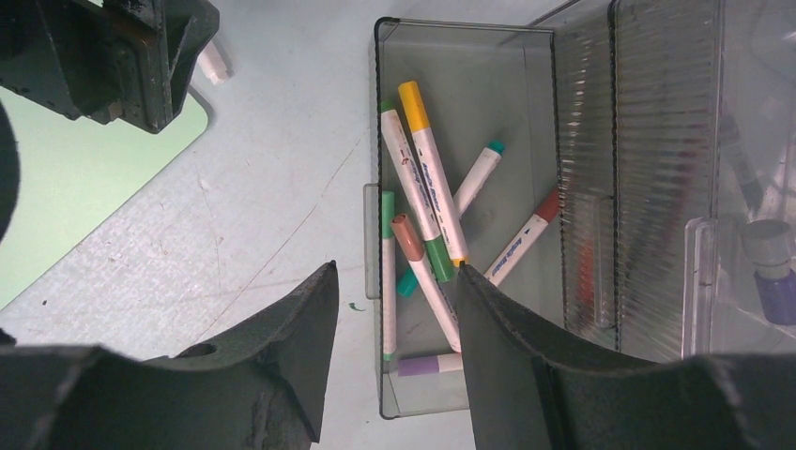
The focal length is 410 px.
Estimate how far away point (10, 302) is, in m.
0.256
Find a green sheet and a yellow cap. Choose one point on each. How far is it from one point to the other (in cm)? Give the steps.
Green sheet: at (89, 161), depth ≈ 24.4 cm
Yellow cap: at (407, 89), depth ≈ 24.9 cm
Difference across the image ≈ 19.9 cm
Depth difference = 24.9 - 24.4 = 0.5 cm
Distance = √(difference across the image² + depth difference²) = √(19.9² + 0.5²) = 19.9 cm
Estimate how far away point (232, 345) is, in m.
0.076
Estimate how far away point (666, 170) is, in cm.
15.4
